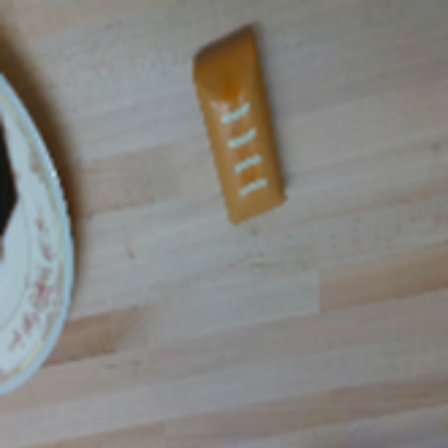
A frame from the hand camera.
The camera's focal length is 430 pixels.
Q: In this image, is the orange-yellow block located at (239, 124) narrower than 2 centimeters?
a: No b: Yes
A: a
